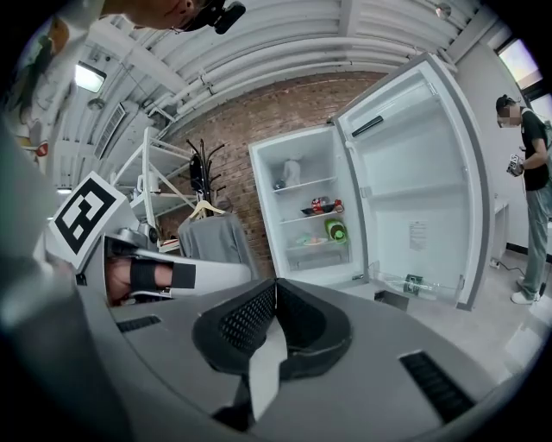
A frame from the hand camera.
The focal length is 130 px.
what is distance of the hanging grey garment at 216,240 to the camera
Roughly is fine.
803 millimeters
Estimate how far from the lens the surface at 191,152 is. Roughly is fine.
1270 millimeters
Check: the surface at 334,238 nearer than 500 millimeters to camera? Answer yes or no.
No
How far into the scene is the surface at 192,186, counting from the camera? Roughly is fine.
881 millimeters
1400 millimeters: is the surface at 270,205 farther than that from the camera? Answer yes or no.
No
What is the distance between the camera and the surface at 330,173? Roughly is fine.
825 millimeters
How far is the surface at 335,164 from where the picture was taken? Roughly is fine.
695 millimeters
